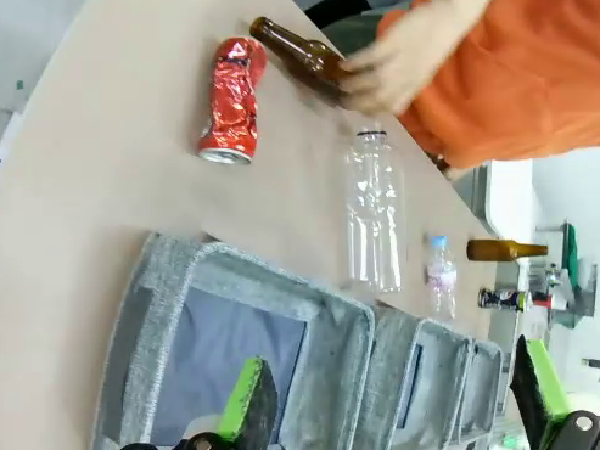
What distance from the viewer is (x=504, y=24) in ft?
1.96

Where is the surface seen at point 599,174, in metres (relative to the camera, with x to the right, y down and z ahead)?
(2.129, -0.383, 2.634)

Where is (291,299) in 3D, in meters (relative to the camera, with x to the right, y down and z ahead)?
(-0.010, 0.085, 0.498)

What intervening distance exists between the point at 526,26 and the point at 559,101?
5.41 inches

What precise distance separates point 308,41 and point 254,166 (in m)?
0.16

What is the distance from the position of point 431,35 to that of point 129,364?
0.45 m

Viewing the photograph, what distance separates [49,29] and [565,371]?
377.4cm

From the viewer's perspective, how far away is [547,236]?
2160 millimetres

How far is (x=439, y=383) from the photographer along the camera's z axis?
764 mm

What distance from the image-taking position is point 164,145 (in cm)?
39.4

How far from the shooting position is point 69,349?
1.035 ft

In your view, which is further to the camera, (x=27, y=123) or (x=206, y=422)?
(x=206, y=422)

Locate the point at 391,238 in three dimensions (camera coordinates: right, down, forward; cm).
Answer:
(14.8, 2.2, 70.7)

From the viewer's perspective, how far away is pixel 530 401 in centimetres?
10.7

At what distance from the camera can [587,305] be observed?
231.4cm

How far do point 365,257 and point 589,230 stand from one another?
3188 mm

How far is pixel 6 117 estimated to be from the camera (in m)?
1.00

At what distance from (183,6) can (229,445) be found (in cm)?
42.8

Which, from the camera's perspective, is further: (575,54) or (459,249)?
(459,249)

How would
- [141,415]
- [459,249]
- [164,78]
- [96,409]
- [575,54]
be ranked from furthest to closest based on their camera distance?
[459,249], [575,54], [164,78], [96,409], [141,415]

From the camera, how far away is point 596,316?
2.85m

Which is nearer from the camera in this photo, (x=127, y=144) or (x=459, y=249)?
(x=127, y=144)

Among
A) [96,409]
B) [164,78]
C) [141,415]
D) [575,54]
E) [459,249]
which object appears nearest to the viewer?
[141,415]
